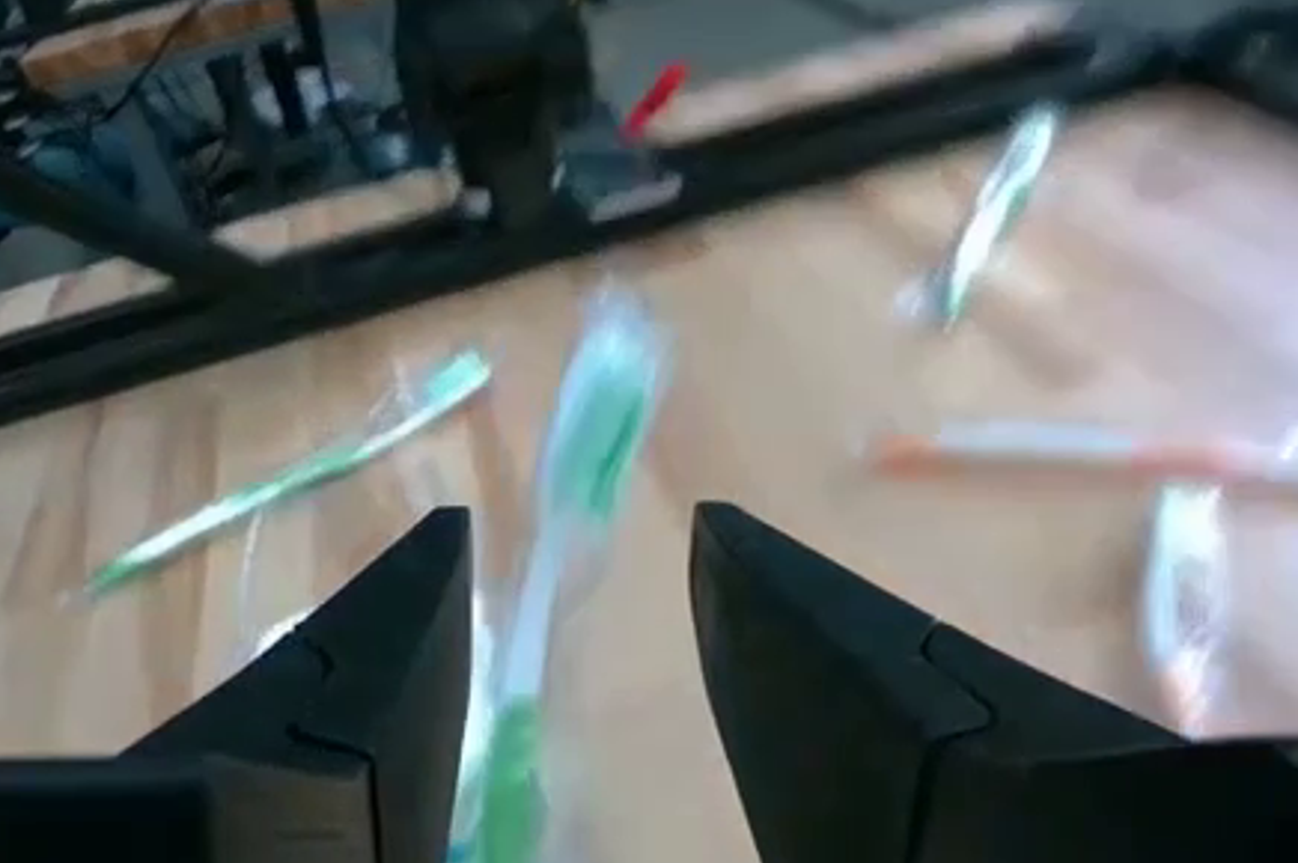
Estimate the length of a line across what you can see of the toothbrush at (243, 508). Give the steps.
Physical size ≈ 19.0 cm
Edges: (93, 597), (485, 366)
Apparent size = √((485 − 93)² + (597 − 366)²) = 455 px
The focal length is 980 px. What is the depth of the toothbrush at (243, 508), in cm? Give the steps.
Distance from the camera = focal length × physical size / apparent size = 980 × 19.0 / 455 = 40.9 cm
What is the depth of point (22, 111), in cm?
147.9
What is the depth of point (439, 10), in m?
0.440
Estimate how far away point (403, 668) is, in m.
0.069
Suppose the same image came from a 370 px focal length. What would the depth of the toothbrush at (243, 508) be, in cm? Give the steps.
Distance from the camera = focal length × physical size / apparent size = 370 × 19.0 / 455 = 15.5 cm
